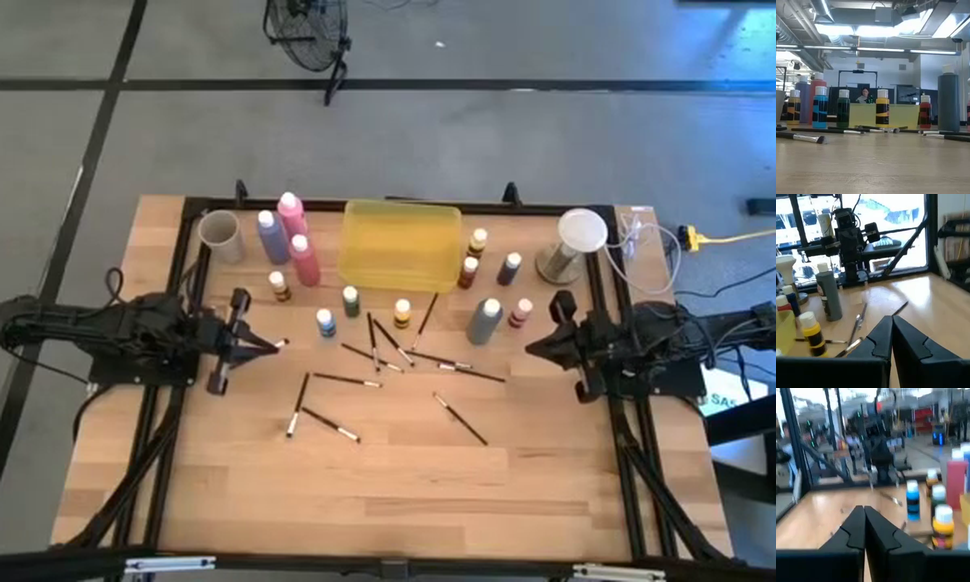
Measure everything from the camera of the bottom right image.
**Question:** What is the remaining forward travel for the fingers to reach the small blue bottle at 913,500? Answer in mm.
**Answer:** 311 mm

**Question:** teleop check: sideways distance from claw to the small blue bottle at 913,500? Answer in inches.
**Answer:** right: 6.1 in

